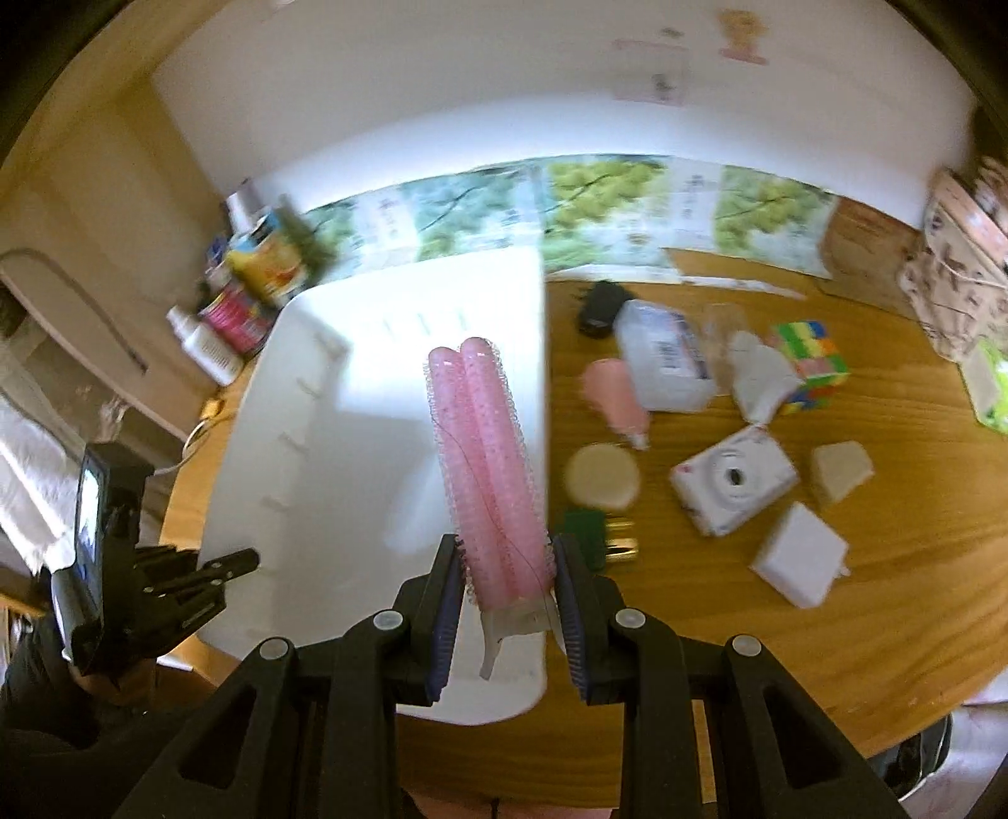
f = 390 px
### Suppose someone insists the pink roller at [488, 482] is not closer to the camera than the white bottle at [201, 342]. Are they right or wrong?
wrong

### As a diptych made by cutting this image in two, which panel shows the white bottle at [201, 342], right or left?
left

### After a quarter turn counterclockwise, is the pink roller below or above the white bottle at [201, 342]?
above

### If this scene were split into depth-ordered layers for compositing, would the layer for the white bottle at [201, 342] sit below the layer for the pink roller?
yes

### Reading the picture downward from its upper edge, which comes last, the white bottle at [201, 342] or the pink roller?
the pink roller

